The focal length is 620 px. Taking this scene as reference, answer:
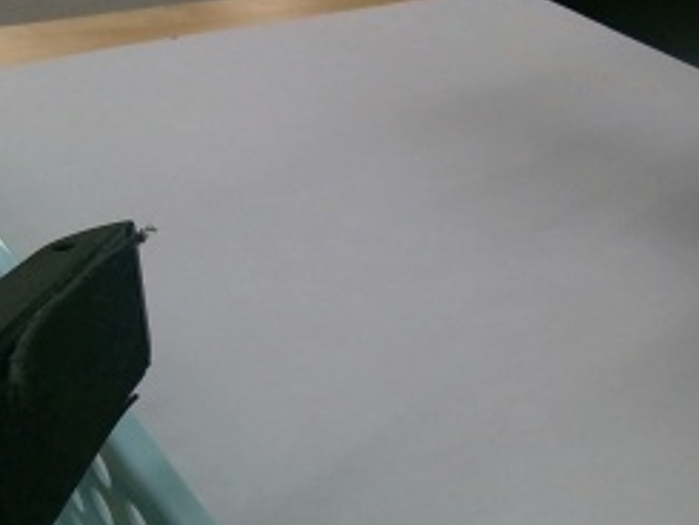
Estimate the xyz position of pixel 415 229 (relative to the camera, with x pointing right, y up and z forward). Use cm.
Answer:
(3.3, 1.7, 30.8)

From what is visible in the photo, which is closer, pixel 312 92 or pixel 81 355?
pixel 81 355

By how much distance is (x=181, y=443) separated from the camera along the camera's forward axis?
0.206 m

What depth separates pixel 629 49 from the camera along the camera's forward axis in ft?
1.779

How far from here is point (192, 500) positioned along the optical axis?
107mm

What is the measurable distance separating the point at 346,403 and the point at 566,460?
0.081m

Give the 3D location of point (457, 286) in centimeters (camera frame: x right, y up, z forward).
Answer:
(4.9, -1.1, 28.0)

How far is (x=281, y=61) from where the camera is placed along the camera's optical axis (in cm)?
42.7

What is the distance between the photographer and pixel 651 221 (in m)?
0.344

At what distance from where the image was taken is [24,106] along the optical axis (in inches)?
13.45

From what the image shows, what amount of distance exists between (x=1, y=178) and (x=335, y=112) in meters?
0.186

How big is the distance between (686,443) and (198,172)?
0.819ft

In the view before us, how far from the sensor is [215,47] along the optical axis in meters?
0.431

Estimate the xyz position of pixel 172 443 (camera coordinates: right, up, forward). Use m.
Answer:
(-0.057, -0.058, 0.205)

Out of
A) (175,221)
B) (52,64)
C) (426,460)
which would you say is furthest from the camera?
(52,64)

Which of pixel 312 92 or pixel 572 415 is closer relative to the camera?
pixel 572 415

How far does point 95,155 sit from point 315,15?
0.837 feet

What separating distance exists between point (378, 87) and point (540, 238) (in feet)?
0.550

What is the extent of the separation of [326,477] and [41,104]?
268mm

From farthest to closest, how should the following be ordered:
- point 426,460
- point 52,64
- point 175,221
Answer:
point 52,64, point 175,221, point 426,460

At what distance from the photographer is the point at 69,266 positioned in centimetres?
7.8

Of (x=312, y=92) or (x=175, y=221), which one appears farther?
(x=312, y=92)

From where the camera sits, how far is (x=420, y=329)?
258 mm
